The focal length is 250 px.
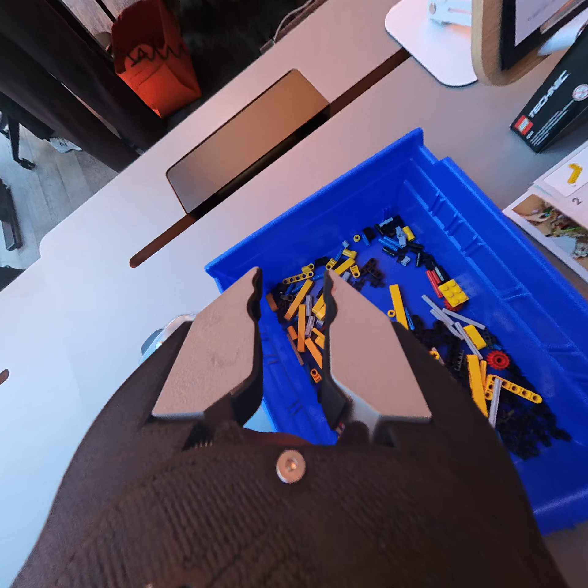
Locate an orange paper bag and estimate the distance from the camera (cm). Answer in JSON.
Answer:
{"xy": [152, 60], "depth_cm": 118.3}

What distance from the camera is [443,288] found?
9.75 inches

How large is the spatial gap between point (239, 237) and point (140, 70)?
1501 millimetres

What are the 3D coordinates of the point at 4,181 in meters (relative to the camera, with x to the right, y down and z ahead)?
(-2.112, -0.820, 1.801)

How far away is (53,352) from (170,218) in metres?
0.306

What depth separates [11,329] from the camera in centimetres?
45.5

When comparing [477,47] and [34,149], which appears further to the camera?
[34,149]

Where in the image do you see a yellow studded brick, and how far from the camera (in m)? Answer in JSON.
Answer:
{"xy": [452, 291], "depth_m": 0.246}

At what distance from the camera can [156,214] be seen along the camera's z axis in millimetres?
386

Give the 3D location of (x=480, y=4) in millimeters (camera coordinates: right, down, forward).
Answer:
(138, -215, 183)

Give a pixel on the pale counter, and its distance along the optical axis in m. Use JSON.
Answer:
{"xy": [95, 286], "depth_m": 0.389}

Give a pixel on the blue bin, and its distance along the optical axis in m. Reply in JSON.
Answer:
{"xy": [471, 203], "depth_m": 0.183}

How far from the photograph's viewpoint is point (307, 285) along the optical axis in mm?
290

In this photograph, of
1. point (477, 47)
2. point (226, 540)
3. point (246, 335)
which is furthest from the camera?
point (477, 47)

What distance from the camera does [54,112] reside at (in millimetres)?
930

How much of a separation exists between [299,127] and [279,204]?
119mm

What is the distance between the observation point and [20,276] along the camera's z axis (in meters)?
0.476

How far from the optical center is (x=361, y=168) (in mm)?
202

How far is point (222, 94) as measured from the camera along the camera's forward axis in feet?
1.300

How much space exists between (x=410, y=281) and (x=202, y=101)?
169.3cm

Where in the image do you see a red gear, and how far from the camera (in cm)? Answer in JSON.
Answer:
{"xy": [497, 360], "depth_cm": 23.4}

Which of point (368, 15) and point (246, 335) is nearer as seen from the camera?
point (246, 335)
